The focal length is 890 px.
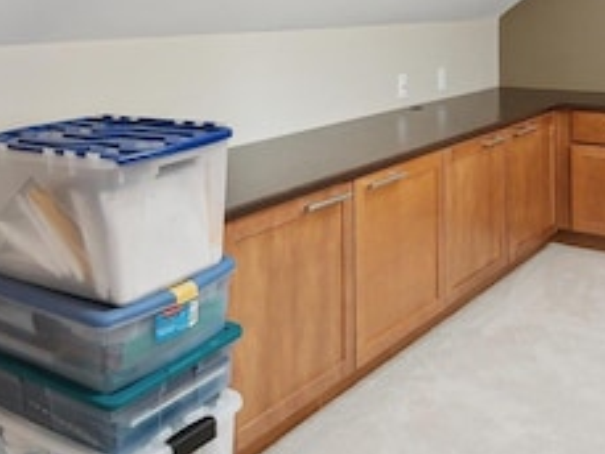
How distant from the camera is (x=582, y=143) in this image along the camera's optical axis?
4.34 meters

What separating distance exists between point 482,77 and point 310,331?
262 cm

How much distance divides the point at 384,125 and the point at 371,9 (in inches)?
19.3

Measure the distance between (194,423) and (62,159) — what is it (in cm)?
67

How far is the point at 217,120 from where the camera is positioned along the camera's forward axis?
10.3 ft

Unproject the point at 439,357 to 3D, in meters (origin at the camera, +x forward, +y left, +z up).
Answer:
(3.26, -0.50, -0.46)

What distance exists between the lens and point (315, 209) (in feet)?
8.84

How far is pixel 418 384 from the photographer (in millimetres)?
3057

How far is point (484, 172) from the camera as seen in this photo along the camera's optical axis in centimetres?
372

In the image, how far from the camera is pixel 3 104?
7.76 ft

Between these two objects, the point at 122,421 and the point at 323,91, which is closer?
the point at 122,421

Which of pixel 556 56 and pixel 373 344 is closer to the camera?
pixel 373 344

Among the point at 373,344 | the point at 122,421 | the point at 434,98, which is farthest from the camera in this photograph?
the point at 434,98

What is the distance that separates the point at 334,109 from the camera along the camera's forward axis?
12.2 feet

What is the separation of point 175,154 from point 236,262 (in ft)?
1.71

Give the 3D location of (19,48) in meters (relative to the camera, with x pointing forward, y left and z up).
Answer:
(2.39, 0.76, 0.49)

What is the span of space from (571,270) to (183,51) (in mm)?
2186

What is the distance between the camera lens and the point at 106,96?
268cm

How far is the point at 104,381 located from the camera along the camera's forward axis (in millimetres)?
1944

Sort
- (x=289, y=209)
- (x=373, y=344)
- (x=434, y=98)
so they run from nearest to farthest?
1. (x=289, y=209)
2. (x=373, y=344)
3. (x=434, y=98)

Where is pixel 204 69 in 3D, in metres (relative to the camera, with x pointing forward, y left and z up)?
(3.04, 0.34, 0.55)

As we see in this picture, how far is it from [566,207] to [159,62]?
7.88 feet
